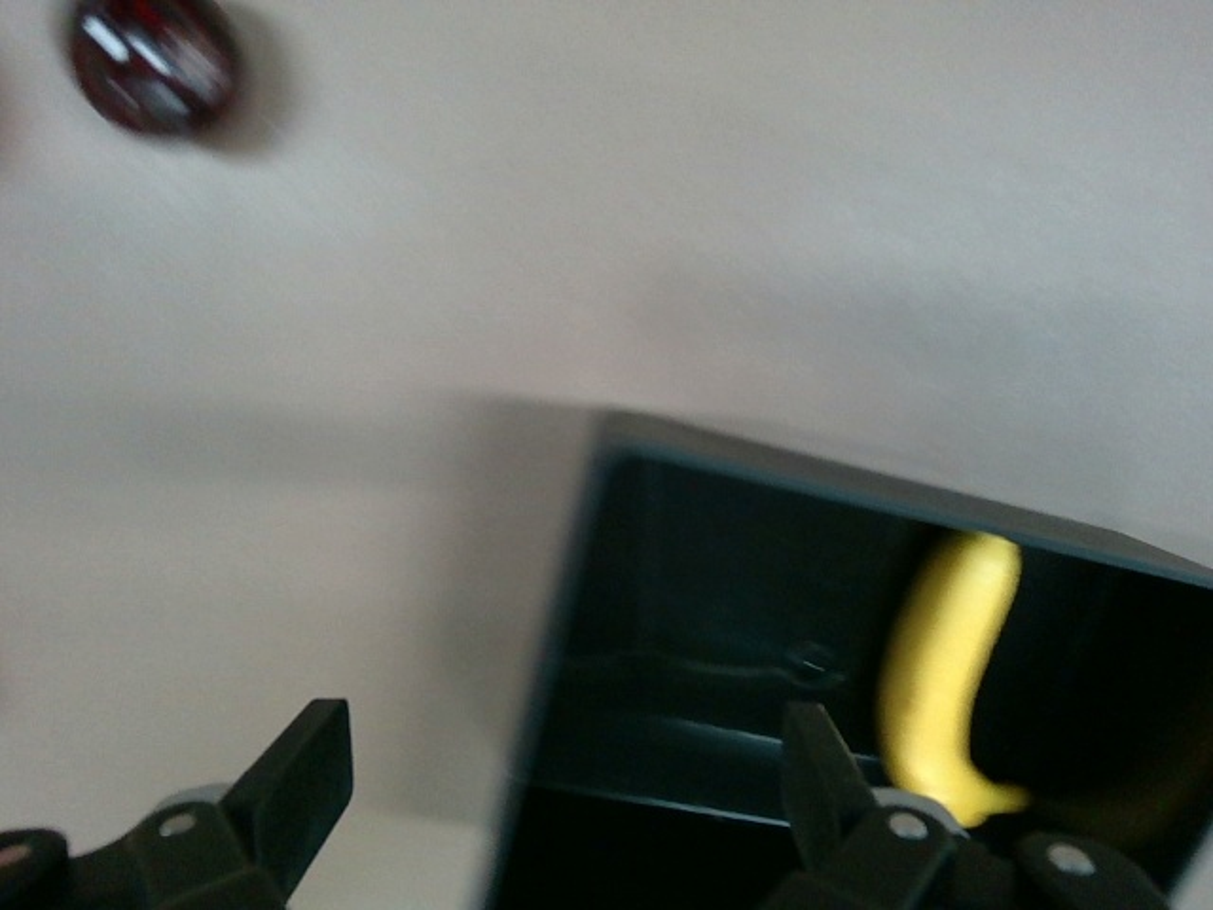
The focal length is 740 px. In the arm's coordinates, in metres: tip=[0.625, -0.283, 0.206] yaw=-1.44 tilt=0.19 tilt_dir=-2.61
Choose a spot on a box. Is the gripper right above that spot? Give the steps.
Box: at (626, 628)
Going straight down, the gripper lands at: (560, 480)
Error right in the image ≈ 0.032 m
Error up in the image ≈ -0.085 m
Image right, in the arm's axes = (cos(yaw), sin(yaw)) = (cos(-1.44), sin(-1.44)) = (0.130, -0.991)
Image up, in the arm's axes = (-sin(yaw), cos(yaw)) = (0.991, 0.130)
Move = error right × image right + error up × image up = 0.032 × (0.130, -0.991) + (-0.085) × (0.991, 0.130) = (-0.080, -0.043) m
Target = tip + move = (0.625, -0.283) + (-0.080, -0.043) = (0.545, -0.326) m
Length of the move = √((-0.080)² + (-0.043)²) = 0.091 m
Lined up (within 0.02 m)? 0.091 ≥ 0.02, so no
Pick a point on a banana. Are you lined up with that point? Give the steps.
Banana: at (948, 664)
Going straight down, the gripper lands at: (560, 480)
Error right in the image ≈ 0.191 m
Error up in the image ≈ -0.093 m
Image right, in the arm's axes = (cos(yaw), sin(yaw)) = (cos(-1.44), sin(-1.44)) = (0.130, -0.991)
Image up, in the arm's axes = (-sin(yaw), cos(yaw)) = (0.991, 0.130)
Move = error right × image right + error up × image up = 0.191 × (0.130, -0.991) + (-0.093) × (0.991, 0.130) = (-0.067, -0.201) m
Target = tip + move = (0.625, -0.283) + (-0.067, -0.201) = (0.558, -0.484) m
Length of the move = √((-0.067)² + (-0.201)²) = 0.212 m
Lined up (within 0.02 m)? 0.212 ≥ 0.02, so no
